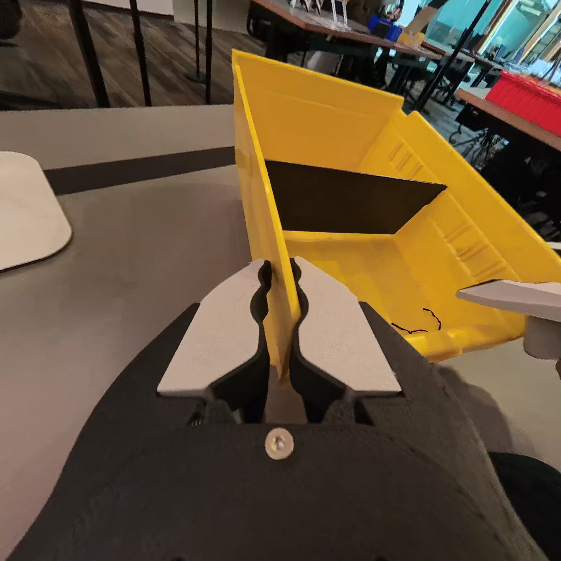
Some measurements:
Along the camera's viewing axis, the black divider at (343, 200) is 0.222 m out.
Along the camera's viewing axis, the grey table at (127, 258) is 0.223 m out.
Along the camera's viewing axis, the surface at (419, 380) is 0.065 m out.
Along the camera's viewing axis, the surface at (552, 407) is 0.243 m out.
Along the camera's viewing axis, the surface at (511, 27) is 4.514 m out.
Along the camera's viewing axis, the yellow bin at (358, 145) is 0.312 m out.
